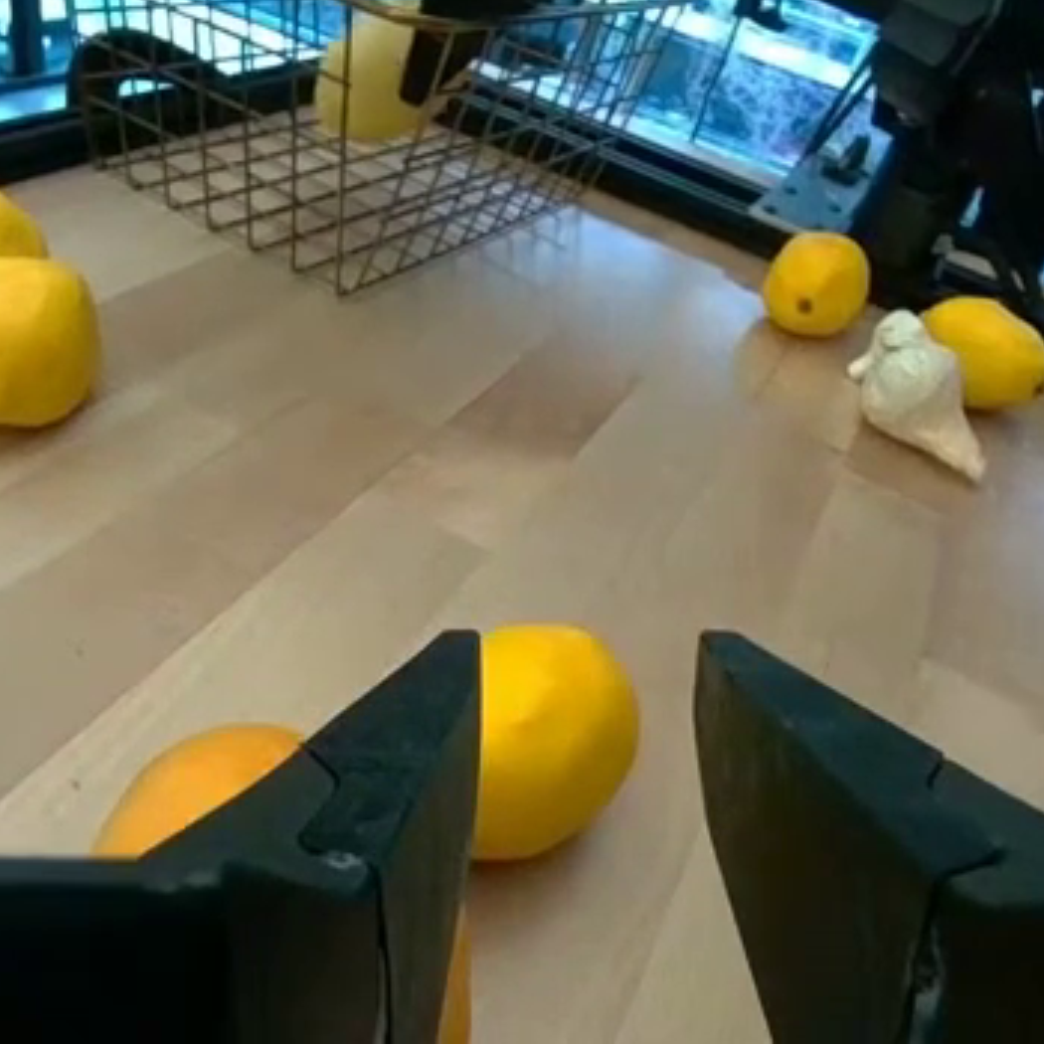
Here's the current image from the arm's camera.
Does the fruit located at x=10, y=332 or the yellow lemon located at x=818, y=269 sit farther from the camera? yellow lemon
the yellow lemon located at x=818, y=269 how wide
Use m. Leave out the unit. 0.052
